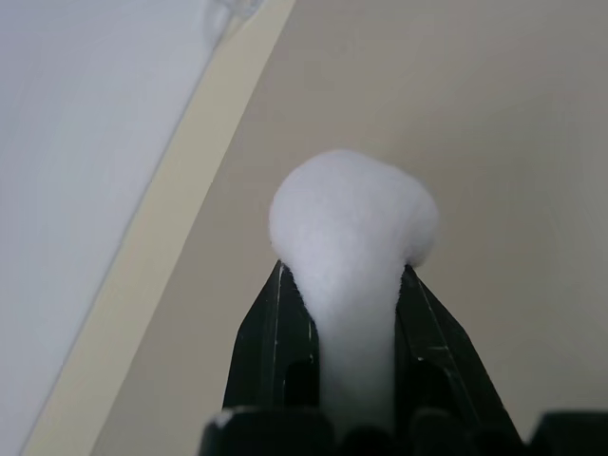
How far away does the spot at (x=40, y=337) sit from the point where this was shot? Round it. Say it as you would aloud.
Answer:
forty-six centimetres
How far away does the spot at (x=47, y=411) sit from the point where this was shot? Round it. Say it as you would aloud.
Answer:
forty-four centimetres
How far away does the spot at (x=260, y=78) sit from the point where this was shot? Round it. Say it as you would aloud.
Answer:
thirty-eight centimetres
